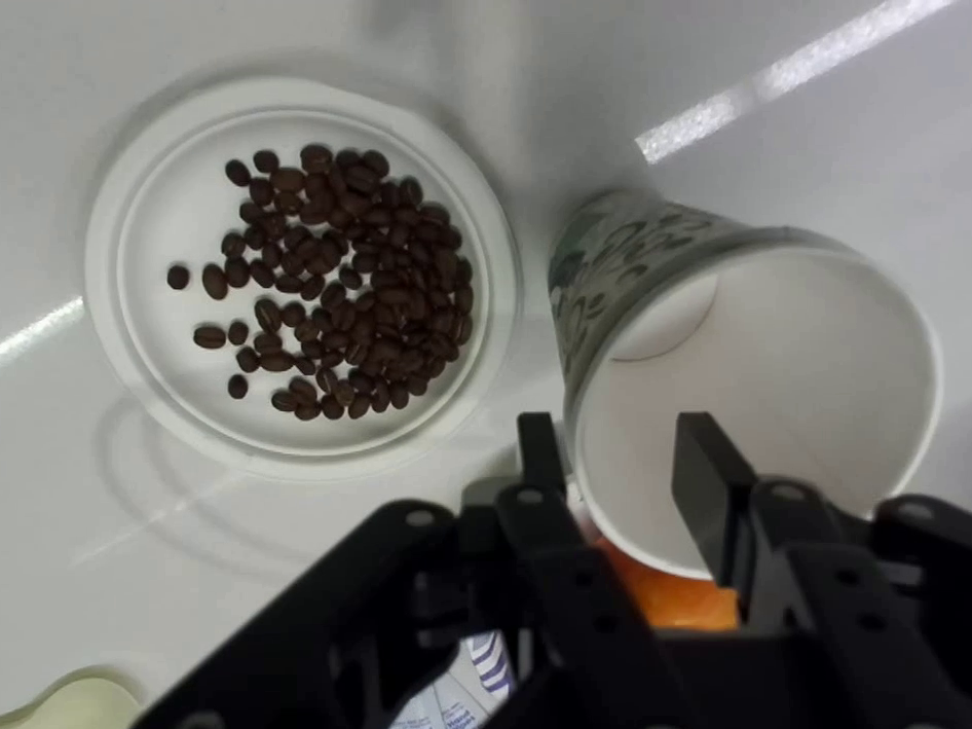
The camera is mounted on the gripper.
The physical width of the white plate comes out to 5.9 inches.
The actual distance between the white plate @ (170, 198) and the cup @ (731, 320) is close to 7.7 inches.
